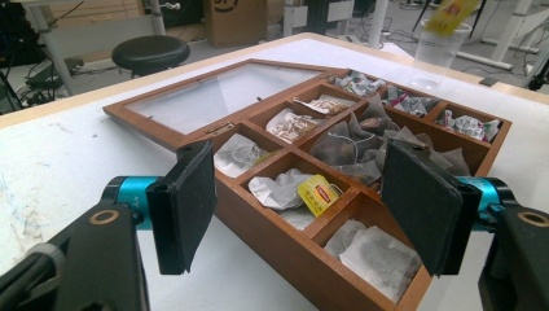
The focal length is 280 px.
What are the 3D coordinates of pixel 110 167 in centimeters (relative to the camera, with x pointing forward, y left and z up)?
(28.7, 16.8, -1.3)

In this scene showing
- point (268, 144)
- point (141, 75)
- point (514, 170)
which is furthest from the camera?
point (141, 75)

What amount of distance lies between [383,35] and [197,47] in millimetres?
1905

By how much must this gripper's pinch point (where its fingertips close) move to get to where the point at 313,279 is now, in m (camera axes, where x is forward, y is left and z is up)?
(0.055, -0.014, -0.067)

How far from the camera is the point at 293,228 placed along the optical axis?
16.9 centimetres

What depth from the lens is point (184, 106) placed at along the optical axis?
0.386 metres

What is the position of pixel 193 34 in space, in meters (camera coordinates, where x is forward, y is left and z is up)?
(2.540, 0.736, 1.099)

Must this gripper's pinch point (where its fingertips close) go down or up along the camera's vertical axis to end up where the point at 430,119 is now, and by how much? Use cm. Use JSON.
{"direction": "up", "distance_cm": 4.3}

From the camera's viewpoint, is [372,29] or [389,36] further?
[389,36]

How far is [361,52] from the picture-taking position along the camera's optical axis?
599 millimetres

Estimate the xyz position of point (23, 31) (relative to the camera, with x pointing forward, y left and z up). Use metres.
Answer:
(1.990, 1.785, 0.881)

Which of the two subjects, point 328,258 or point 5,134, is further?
point 5,134

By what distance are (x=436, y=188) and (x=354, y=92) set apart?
274mm

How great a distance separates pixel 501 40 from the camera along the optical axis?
228.4cm

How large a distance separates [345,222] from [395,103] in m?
0.176

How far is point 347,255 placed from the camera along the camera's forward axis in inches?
6.74

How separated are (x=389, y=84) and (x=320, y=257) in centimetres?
25.6

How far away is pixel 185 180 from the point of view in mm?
77

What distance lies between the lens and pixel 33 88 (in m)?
1.731

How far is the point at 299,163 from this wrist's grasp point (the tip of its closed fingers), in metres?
0.114

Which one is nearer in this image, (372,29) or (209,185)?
(209,185)

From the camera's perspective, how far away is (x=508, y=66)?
90.09 inches

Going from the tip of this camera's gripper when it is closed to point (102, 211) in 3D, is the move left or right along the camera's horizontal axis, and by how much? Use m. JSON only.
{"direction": "left", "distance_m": 0.053}

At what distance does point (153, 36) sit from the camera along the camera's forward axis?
1.287 metres

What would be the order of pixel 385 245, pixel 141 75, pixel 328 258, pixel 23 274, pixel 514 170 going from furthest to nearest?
pixel 141 75, pixel 514 170, pixel 385 245, pixel 328 258, pixel 23 274

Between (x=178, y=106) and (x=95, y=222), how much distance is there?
0.344 metres

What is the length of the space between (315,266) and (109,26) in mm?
1890
